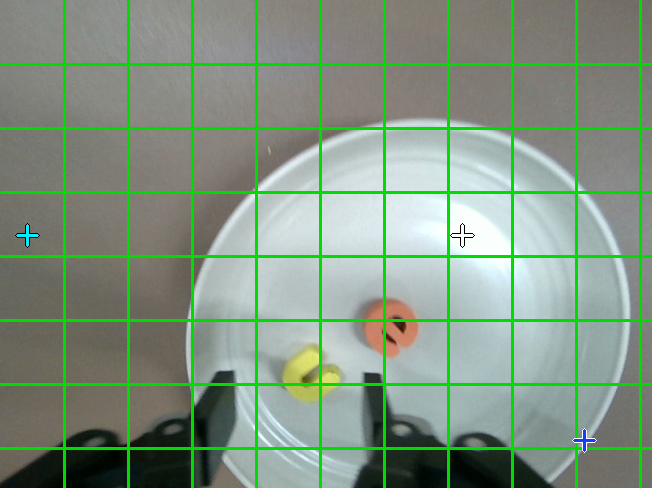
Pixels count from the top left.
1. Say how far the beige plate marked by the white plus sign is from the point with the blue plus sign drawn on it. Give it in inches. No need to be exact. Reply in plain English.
Between the beige plate marked by the white plus sign and the point with the blue plus sign drawn on it, the distance is 5 in.
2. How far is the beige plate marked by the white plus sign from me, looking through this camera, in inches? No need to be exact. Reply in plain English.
From the lens, the beige plate marked by the white plus sign is about 8 in away.
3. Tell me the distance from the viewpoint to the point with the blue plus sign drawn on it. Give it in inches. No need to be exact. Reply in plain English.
Relative to the camera, the point with the blue plus sign drawn on it sits at a depth of 8 in.
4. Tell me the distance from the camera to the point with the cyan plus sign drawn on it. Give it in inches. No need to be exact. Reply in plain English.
From the viewpoint of this photo, the point with the cyan plus sign drawn on it is 7 in away.
